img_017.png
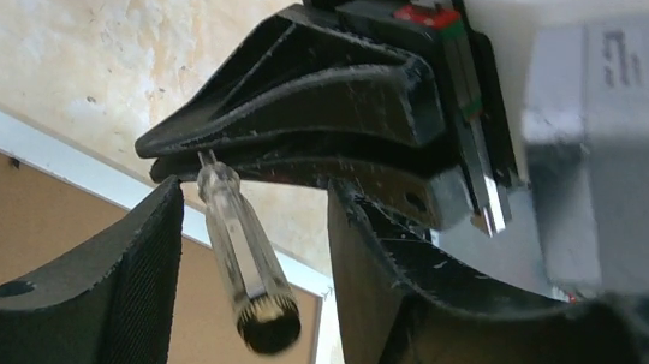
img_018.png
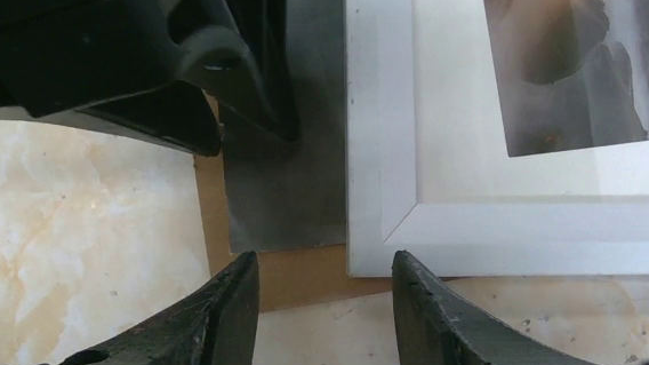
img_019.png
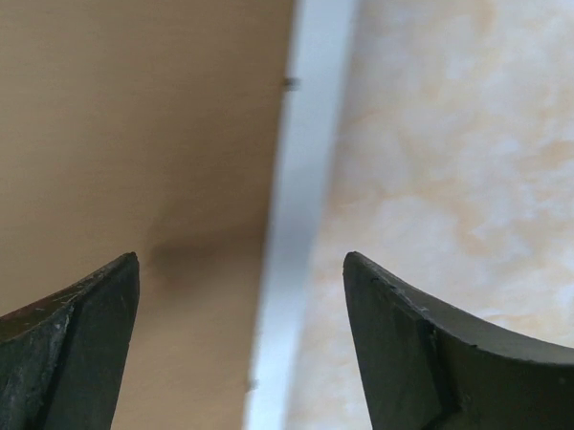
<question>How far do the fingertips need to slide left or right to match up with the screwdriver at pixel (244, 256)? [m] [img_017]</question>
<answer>0.003 metres to the left.</answer>
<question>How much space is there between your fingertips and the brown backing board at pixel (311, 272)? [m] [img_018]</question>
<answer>Approximately 0.036 metres.</answer>
